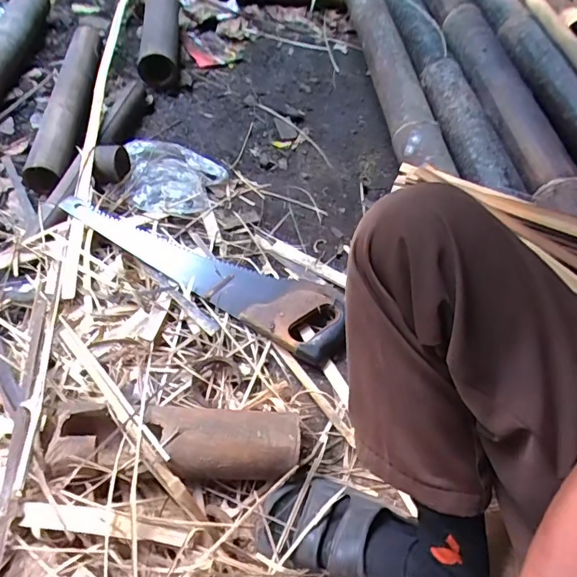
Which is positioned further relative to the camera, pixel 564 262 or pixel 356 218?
pixel 356 218

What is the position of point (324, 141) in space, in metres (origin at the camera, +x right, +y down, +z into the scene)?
(0.079, -0.321, 1.023)

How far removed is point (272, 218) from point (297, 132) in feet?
0.892

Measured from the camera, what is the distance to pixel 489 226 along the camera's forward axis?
375 mm

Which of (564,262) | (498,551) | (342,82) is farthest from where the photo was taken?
(342,82)

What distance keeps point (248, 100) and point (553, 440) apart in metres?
0.973

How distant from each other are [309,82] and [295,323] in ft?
2.386

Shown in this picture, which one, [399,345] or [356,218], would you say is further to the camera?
[356,218]

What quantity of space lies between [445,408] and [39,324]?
541 mm

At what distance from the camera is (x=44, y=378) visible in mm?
599

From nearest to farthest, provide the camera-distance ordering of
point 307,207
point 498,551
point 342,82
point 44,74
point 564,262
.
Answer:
point 498,551 → point 564,262 → point 307,207 → point 44,74 → point 342,82

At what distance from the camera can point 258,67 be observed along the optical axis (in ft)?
4.015

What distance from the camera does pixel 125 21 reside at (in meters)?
1.203

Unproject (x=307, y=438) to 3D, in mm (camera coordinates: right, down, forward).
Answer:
(26, 211, 659)

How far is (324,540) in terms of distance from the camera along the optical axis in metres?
0.544

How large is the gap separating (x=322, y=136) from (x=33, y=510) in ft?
2.828

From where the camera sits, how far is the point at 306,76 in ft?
3.901

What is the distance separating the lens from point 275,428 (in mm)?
585

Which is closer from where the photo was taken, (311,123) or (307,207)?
(307,207)

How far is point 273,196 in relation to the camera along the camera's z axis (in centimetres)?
90.6

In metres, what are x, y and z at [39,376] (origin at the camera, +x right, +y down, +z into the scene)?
(-0.318, 0.112, 0.599)

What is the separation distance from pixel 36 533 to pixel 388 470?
379mm

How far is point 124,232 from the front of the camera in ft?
2.512
